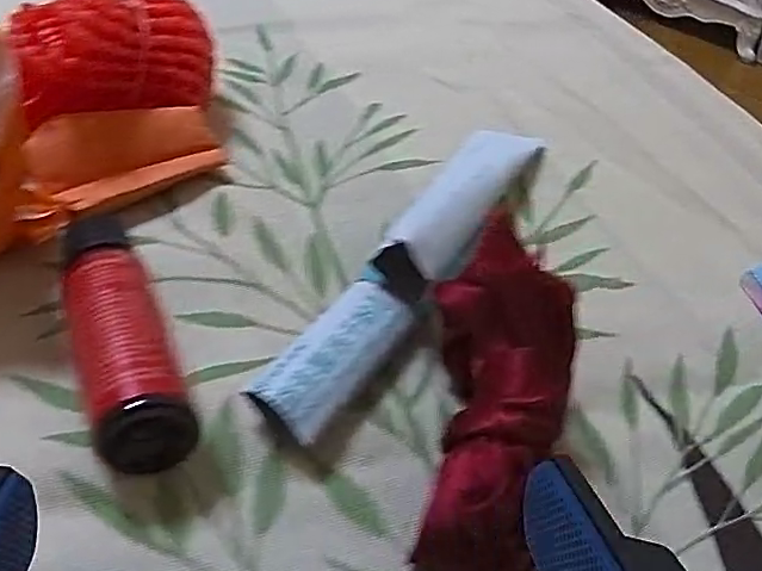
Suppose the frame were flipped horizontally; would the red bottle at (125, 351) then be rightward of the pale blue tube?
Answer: yes
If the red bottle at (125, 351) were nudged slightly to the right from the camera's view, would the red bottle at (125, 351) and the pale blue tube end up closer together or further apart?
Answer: closer together
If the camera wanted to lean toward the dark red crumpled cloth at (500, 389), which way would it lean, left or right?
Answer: right
